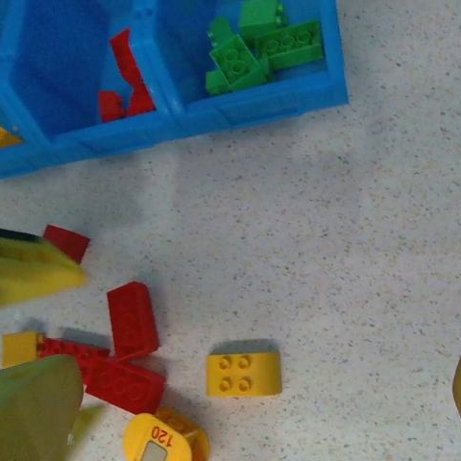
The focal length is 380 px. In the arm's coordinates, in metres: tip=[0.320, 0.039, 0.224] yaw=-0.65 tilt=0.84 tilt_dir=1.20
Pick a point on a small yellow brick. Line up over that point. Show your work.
Small yellow brick: at (19, 347)
Where the gripper would land: (348, 368)
Offset right in the image ≈ -0.313 m
Offset up in the image ≈ 0.021 m
Image right, in the arm's axes = (cos(yaw), sin(yaw)) = (cos(-0.65), sin(-0.65)) = (0.796, -0.605)
Image up, in the arm's axes = (-sin(yaw), cos(yaw)) = (0.605, 0.796)
Move = offset right × image right + offset up × image up = -0.313 × (0.796, -0.605) + 0.021 × (0.605, 0.796) = (-0.236, 0.206) m
New position = tip + move = (0.320, 0.039) + (-0.236, 0.206) = (0.084, 0.245) m
Length of the move = √((-0.236)² + 0.206²) = 0.313 m
Lined up before the move (within 0.02 m)? 0.313 ≥ 0.02, so no
